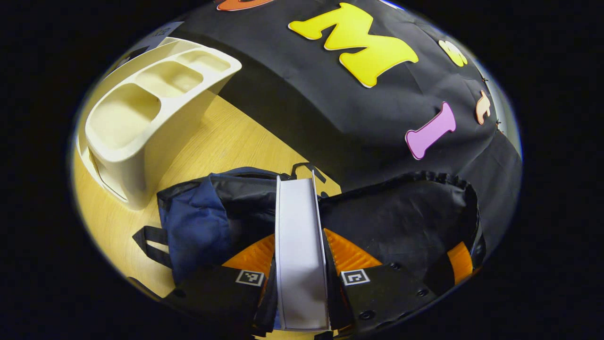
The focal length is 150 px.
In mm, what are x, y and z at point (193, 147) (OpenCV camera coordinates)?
(-216, -57, 238)

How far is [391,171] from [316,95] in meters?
0.446

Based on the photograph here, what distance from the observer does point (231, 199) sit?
0.195m

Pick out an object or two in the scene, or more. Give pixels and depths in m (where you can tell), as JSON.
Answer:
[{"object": "open schoolbag", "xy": [396, 222]}, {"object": "book", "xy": [298, 236], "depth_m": 0.103}]

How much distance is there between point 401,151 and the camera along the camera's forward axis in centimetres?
47.0

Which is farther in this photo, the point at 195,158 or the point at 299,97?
the point at 299,97

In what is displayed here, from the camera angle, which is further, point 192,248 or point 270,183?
point 270,183

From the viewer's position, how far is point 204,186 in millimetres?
176

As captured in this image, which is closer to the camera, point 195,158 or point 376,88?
point 195,158

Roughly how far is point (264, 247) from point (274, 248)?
0.49 inches

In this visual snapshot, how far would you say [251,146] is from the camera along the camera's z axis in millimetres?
379

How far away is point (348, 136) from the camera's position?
0.460 meters

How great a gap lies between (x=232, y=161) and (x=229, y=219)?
0.158 m

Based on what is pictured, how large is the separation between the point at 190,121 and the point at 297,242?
0.736 feet

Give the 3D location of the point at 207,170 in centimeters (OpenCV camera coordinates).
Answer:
(-17.8, -0.5, 24.5)

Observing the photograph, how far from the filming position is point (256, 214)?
234 mm

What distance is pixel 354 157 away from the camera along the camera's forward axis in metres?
0.532

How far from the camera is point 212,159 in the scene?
10.38 inches
